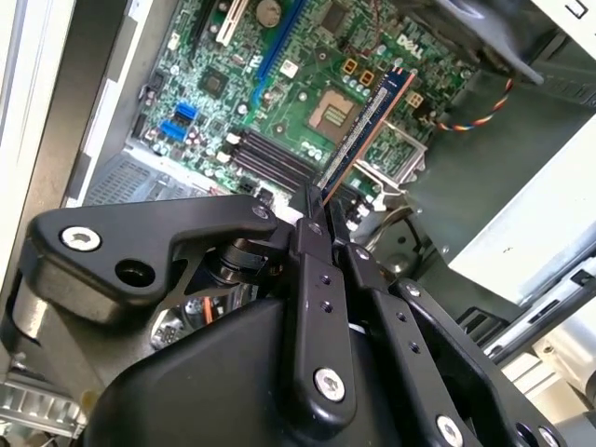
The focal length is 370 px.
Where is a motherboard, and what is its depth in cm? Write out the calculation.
Position in the image: (259, 86)
Opposite edges: (142, 101), (451, 101)
Size in the image = 451 - 142 = 309 px
True size ~ 28.3 cm
Depth = focal length * true size / size in the image = 370 * 28.3 / 309 = 33.9 cm
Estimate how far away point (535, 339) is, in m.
0.29
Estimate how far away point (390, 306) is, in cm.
9.5
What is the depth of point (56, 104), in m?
0.18
